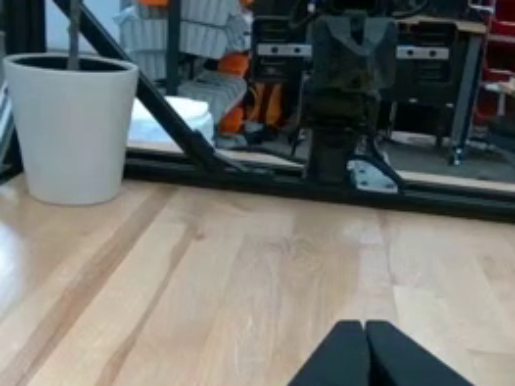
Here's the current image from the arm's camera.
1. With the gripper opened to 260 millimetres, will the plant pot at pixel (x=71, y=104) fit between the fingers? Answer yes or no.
Yes
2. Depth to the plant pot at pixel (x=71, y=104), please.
0.602 metres
